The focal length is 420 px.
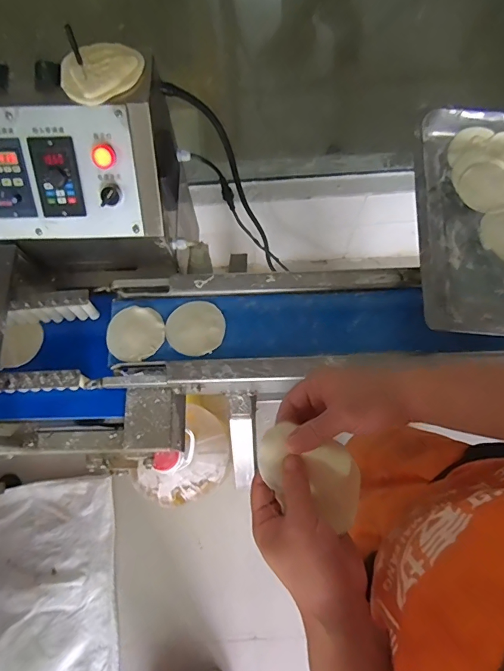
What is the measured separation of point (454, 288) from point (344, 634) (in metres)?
0.485

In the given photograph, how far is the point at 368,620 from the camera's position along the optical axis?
0.326m

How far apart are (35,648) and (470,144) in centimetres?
168.0

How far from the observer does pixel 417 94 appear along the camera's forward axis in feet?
5.217

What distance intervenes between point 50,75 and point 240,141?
45.17 inches

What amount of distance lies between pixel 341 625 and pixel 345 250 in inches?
49.61

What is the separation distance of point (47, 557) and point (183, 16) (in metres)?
1.776

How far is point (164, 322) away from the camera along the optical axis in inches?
24.66

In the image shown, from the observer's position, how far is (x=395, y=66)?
1.564m

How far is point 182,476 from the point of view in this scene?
98.3 cm

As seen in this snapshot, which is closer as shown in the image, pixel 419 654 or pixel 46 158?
pixel 419 654

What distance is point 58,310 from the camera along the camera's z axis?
639mm

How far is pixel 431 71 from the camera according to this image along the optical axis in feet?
4.903

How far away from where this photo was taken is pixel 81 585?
4.095 ft

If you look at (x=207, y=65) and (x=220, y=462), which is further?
(x=207, y=65)

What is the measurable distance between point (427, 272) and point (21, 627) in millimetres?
1481

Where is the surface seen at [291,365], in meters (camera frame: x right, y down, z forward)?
(0.057, 0.043, 0.604)

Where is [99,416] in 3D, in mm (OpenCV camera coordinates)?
(-232, 123, 642)

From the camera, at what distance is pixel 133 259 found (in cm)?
69.4

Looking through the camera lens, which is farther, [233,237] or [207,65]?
[207,65]

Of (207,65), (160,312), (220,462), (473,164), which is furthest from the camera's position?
(207,65)

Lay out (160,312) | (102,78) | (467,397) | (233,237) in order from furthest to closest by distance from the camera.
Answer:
(233,237), (160,312), (102,78), (467,397)

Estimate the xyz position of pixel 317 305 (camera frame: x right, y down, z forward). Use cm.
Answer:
(9.9, -4.6, 64.1)
